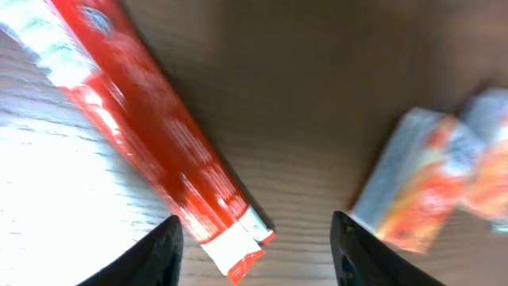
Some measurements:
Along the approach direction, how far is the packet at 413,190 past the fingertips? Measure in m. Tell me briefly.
0.046 m from the fingertips.
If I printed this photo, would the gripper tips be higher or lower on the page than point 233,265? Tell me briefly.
The gripper tips are higher in the photo.
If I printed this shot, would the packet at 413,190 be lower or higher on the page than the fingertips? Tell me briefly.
In the shot, the packet at 413,190 appears higher than the fingertips.
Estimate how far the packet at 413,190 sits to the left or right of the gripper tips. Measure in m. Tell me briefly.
About 0.089 m right, I think.
